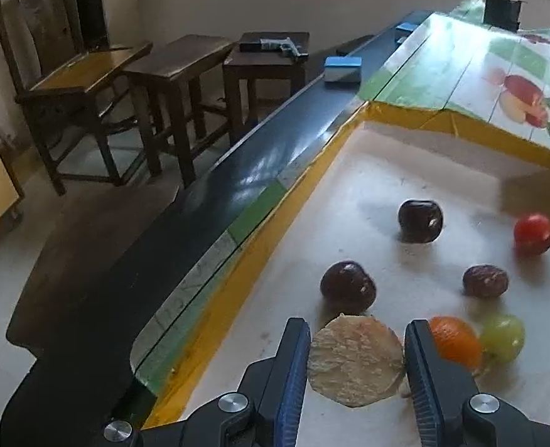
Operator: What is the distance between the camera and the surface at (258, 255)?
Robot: 20.2 cm.
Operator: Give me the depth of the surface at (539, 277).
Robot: 21.6 cm.
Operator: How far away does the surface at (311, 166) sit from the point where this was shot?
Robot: 23.7 cm.
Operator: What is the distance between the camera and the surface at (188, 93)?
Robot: 160.0 cm.
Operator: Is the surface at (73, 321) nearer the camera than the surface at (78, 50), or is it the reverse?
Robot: The surface at (73, 321).
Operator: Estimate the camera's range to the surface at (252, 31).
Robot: 156.2 cm.
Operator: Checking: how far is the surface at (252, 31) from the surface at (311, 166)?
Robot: 155.8 cm.
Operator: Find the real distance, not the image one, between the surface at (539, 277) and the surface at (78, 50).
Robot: 183.1 cm.
